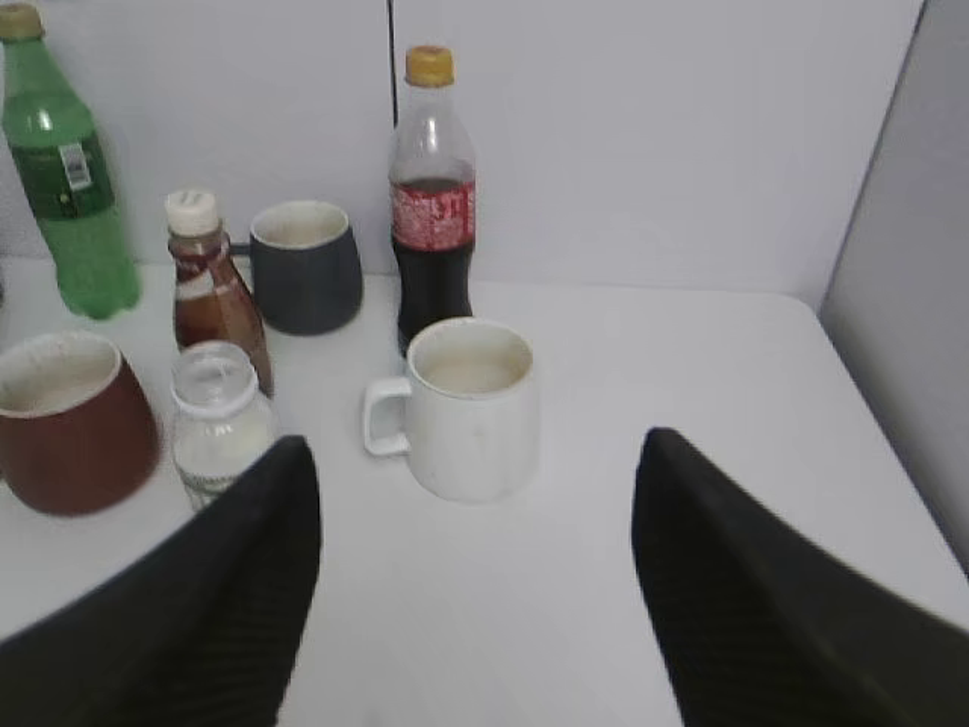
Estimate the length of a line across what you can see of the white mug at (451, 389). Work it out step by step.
Actual size ~ 11.5 cm
Opposite edges: (451, 318), (451, 499)
Size in the image = 499 - 318 = 181 px
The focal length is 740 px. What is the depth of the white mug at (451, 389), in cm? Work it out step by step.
Distance from the camera = focal length * actual size / size in the image = 740 * 11.5 / 181 = 47.0 cm
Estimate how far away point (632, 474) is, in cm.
49.3
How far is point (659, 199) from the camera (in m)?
0.631
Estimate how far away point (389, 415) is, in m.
0.532
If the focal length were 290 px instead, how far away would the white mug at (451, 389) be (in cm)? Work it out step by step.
Distance from the camera = focal length * actual size / size in the image = 290 * 11.5 / 181 = 18.4 cm
